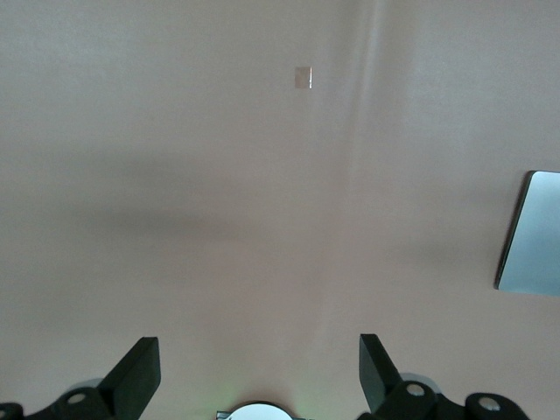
Prompt: Find the depth of the point at [115, 234]. (Unit: inches) Roughly is fine. Number only.
Response: 22

Prompt: Give me the direct distance from the point at [386, 19] to the point at [318, 220]. (Unit: inches) Roughly is fine. Number only.
Response: 12

Prompt: From the camera, how far is the point at [510, 161]? (Unit: inches) Roughly is fine. Number only.
Response: 21

Prompt: If I'm looking through this camera, how far away is the point at [318, 28]? (Unit: inches) Roughly is fine. Number only.
Response: 19

Prompt: Distance of the point at [386, 19] from the lens? (Unit: inches) Roughly is fine. Number only.
Response: 19

Prompt: Find the distance between the point at [298, 229] and the camera. (Unit: inches) Roughly is fine. Number only.
Response: 22

